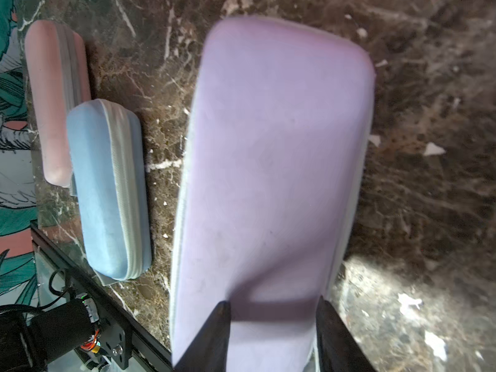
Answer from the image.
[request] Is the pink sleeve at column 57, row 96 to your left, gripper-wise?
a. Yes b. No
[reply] a
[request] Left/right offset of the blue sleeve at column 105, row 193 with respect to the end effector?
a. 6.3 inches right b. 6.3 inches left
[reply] b
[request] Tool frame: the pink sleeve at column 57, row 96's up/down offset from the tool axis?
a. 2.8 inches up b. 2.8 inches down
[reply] a
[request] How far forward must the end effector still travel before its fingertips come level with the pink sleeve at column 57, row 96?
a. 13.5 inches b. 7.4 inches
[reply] b
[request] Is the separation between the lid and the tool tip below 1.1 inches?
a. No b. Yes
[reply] a
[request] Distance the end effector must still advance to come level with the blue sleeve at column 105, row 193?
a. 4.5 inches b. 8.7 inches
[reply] a
